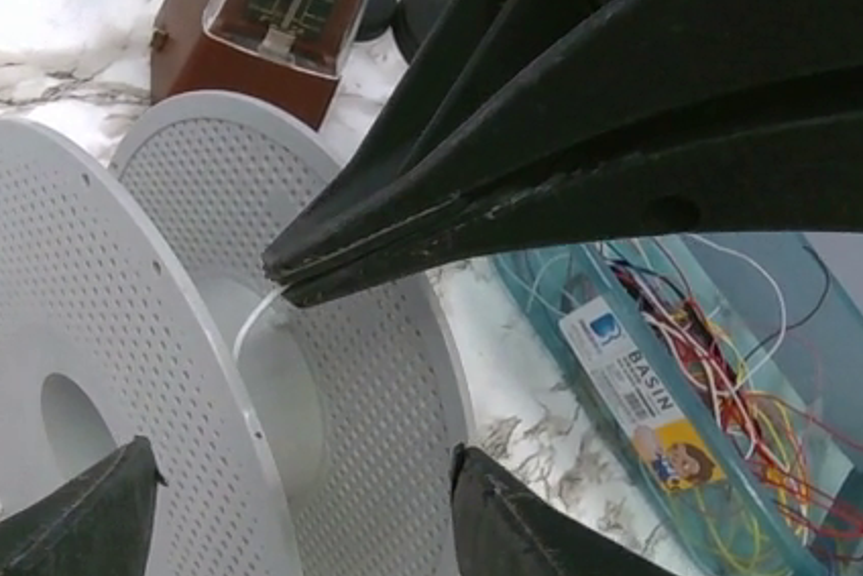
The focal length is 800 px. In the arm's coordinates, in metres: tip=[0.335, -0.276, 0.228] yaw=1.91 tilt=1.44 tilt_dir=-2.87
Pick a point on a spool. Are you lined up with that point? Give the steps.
Spool: at (100, 296)
Where the gripper would land, going straight down: (244, 516)
Offset right in the image: about -0.036 m
Offset up in the image: about 0.053 m
Image right, in the arm's axes = (cos(yaw), sin(yaw)) = (cos(1.91), sin(1.91)) = (-0.333, 0.943)
Image up, in the arm's axes = (-sin(yaw), cos(yaw)) = (-0.943, -0.333)
Move = offset right * image right + offset up * image up = -0.036 * (-0.333, 0.943) + 0.053 * (-0.943, -0.333) = (-0.038, -0.052) m
Goal = tip + move = (0.335, -0.276) + (-0.038, -0.052) = (0.297, -0.328) m
Distance to move = sqrt((-0.038)^2 + (-0.052)^2) = 0.064 m
Lined up (within 0.02 m)? 0.064 >= 0.02, so no
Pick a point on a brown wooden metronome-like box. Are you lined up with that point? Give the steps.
Brown wooden metronome-like box: at (259, 13)
Where the gripper would land, going straight down: (244, 516)
Offset right in the image: about 0.022 m
Offset up in the image: about 0.297 m
Image right, in the arm's axes = (cos(yaw), sin(yaw)) = (cos(1.91), sin(1.91)) = (-0.333, 0.943)
Image up, in the arm's axes = (-sin(yaw), cos(yaw)) = (-0.943, -0.333)
Move = offset right * image right + offset up * image up = 0.022 * (-0.333, 0.943) + 0.297 * (-0.943, -0.333) = (-0.287, -0.078) m
Goal = tip + move = (0.335, -0.276) + (-0.287, -0.078) = (0.048, -0.354) m
Distance to move = sqrt((-0.287)^2 + (-0.078)^2) = 0.297 m
Lined up (within 0.02 m)? 0.297 >= 0.02, so no
